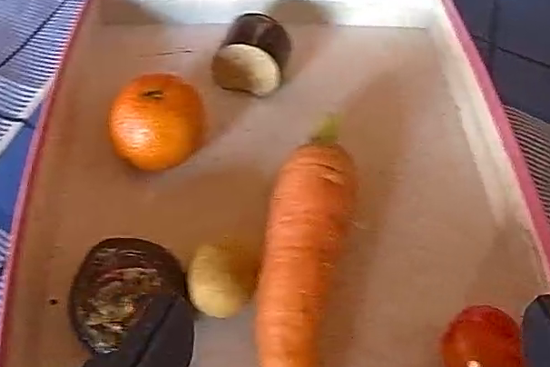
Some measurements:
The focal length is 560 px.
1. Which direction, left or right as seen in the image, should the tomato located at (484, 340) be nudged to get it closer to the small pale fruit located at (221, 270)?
left
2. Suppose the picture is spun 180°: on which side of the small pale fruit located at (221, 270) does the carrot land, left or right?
left
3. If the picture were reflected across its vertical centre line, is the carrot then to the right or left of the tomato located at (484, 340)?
right
